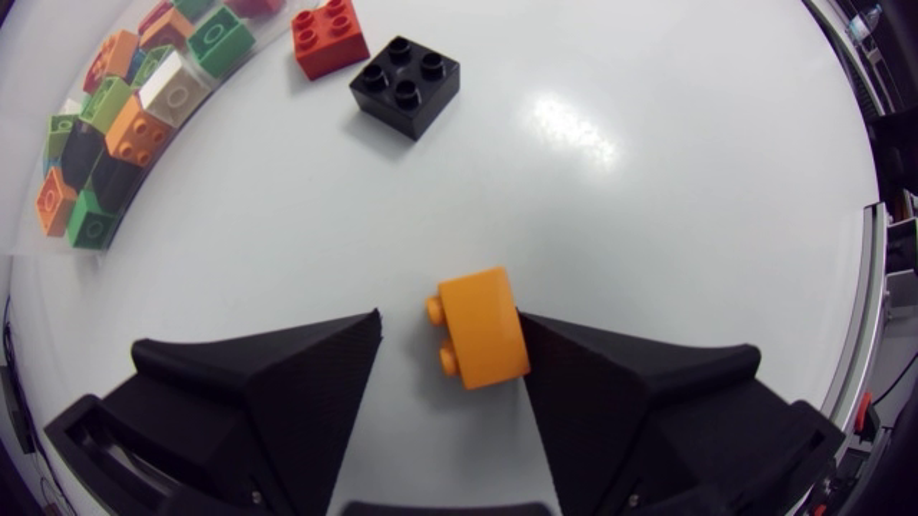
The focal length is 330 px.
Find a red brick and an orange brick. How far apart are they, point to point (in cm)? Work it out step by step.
Red brick: at (330, 35), depth ≈ 11.8 cm
Orange brick: at (481, 328), depth ≈ 8.7 cm
Offset in the image plane ≈ 12.9 cm
Depth offset = 11.8 - 8.7 = 3.1 cm
Distance = sqrt(offset in the image plane^2 + depth offset^2) = sqrt(12.9^2 + 3.1^2) = 13.3 cm
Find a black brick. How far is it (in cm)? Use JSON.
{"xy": [406, 83], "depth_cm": 10.9}
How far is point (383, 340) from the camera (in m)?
0.115
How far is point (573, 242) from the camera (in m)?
0.119
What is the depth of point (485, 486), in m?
0.103
